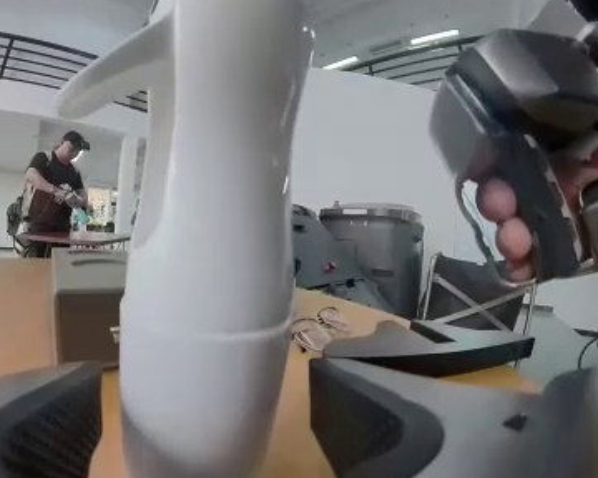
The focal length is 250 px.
Operator: Of the spot at (132, 206) and the spot at (417, 208), which sits deeper in the scene? Reply in plain English.
Robot: Comparing the spot at (132, 206) with the spot at (417, 208), the object at greater depth is the spot at (132, 206).
Operator: I need to know which of the spot at (105, 243) and the spot at (323, 87) is farther from the camera. Reply in plain English.
Robot: Between the spot at (323, 87) and the spot at (105, 243), the one that lies farther from the camera is the spot at (323, 87).
Operator: camera to the spot at (379, 148) distance pls
Use feet. Reply in plain English.
Robot: The distance from the camera to the spot at (379, 148) is 9.7ft.
Operator: quick q: the spot at (318, 170) under 20ft from the cam? True or false?
Robot: True
Operator: Now find how far the spot at (323, 87) is from the spot at (417, 208). Use feet. Reply in plain English.
Robot: Measured in 3D, the distance from the spot at (417, 208) to the spot at (323, 87) is 6.7ft.
Operator: Is the spot at (366, 107) more distant from the camera than 4ft? True or false?
Robot: True
